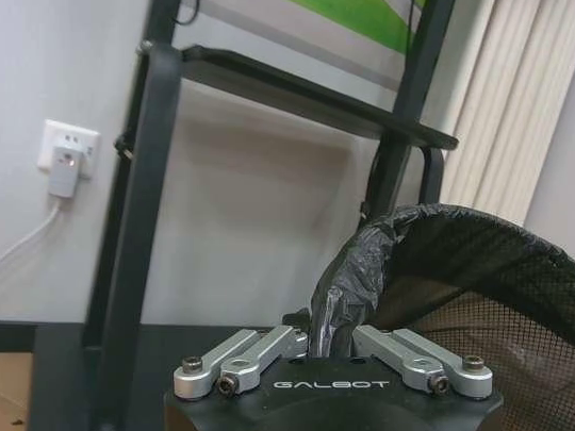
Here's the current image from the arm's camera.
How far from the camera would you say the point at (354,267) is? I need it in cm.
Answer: 21.7 centimetres.
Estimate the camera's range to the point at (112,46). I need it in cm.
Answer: 73.5 centimetres.
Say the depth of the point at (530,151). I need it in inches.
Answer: 40.8 inches.
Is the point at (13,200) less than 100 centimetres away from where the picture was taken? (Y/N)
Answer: Y.
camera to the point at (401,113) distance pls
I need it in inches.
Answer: 35.0 inches.
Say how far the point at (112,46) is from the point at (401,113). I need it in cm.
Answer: 57.3 centimetres.
